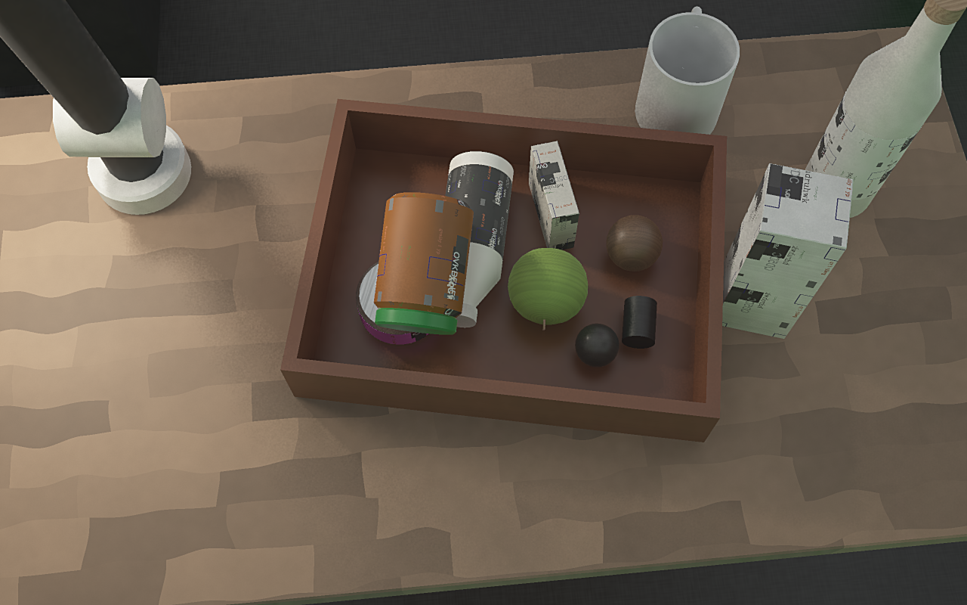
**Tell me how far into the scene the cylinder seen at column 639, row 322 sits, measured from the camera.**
100.4 cm

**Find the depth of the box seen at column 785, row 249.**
87.7 cm

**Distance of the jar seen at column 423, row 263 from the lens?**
92.2 cm

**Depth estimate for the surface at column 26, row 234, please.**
108.7 cm

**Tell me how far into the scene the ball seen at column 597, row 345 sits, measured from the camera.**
98.5 cm

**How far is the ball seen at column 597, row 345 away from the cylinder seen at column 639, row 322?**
5.2 cm

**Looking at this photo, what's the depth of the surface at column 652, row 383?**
101.2 cm

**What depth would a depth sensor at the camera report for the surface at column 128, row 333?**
104.0 cm

